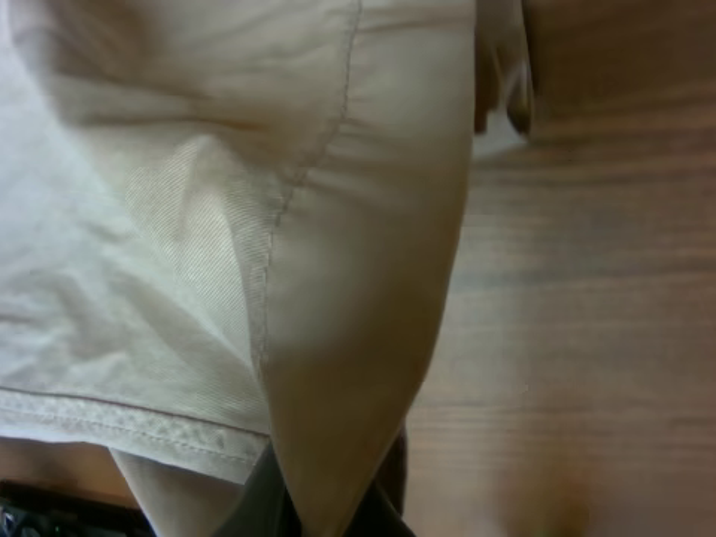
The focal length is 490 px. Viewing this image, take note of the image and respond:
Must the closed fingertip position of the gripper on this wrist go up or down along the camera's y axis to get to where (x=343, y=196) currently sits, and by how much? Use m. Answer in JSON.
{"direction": "up", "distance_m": 0.064}

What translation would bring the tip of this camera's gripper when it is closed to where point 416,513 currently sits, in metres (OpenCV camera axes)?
(0.053, 0.152, 0.278)

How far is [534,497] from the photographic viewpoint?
0.324 metres

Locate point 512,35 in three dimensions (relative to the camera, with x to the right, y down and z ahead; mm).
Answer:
(56, -85, 181)

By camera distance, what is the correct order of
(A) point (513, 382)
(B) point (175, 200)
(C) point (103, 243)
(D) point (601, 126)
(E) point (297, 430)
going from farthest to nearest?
(A) point (513, 382), (C) point (103, 243), (B) point (175, 200), (D) point (601, 126), (E) point (297, 430)

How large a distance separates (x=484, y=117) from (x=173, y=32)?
14.1 centimetres

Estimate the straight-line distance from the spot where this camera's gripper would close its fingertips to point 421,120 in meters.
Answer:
0.142

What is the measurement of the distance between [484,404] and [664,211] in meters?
0.143

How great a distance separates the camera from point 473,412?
29.7 cm

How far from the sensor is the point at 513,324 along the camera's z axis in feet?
0.835

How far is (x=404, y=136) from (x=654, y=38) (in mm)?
90

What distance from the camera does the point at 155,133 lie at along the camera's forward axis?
0.216m

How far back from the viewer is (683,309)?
0.228m

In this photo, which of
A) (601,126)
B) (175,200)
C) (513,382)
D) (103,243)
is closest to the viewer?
(601,126)

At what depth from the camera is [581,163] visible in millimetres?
203

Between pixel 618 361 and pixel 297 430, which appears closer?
pixel 297 430

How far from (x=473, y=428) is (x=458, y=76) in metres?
0.209

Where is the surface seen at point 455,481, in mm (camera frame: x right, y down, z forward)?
(66, 145, 337)

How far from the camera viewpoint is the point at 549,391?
27.2 cm

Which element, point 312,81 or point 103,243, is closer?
point 312,81

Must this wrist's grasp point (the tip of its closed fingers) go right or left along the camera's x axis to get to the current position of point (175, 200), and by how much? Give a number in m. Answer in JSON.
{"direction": "left", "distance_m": 0.075}

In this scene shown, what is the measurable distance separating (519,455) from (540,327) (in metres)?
0.102

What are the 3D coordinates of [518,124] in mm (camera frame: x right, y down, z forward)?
(63, -57, 199)

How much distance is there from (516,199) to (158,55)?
174 mm

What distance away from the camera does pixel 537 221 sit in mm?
220

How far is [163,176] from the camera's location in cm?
21.6

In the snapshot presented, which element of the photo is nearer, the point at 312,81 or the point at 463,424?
the point at 312,81
